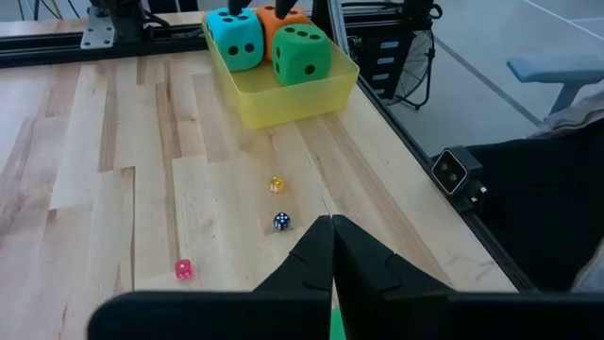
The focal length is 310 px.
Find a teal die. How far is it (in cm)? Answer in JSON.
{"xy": [236, 31], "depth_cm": 49.1}
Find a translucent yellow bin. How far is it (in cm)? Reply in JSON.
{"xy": [271, 104], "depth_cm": 42.3}
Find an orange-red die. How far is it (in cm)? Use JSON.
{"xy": [296, 17], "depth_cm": 52.2}
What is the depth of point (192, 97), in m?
0.484
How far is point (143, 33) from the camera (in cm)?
55.6
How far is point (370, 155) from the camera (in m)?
0.428
